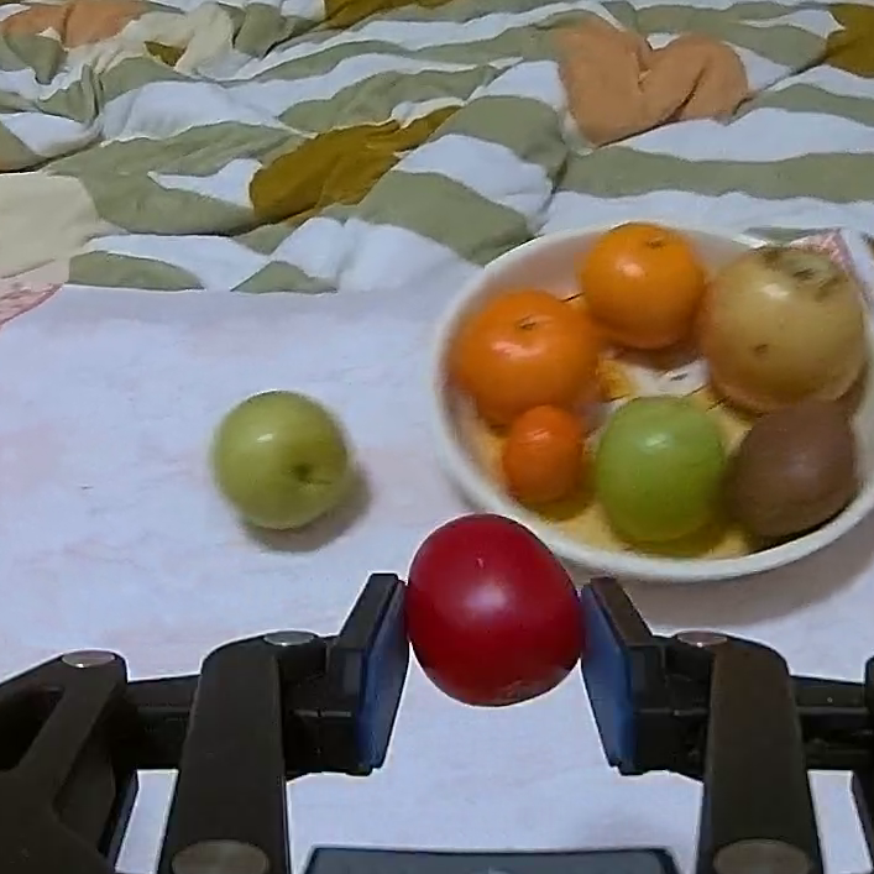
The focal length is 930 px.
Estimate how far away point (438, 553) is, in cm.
14.1
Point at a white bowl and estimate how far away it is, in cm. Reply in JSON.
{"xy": [461, 430], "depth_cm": 36.8}
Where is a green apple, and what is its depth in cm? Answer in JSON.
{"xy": [277, 458], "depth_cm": 33.8}
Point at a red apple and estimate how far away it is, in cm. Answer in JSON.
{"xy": [495, 624], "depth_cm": 13.1}
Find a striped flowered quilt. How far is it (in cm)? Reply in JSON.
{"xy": [350, 113], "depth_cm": 94.9}
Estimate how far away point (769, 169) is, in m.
0.85
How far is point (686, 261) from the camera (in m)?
0.39
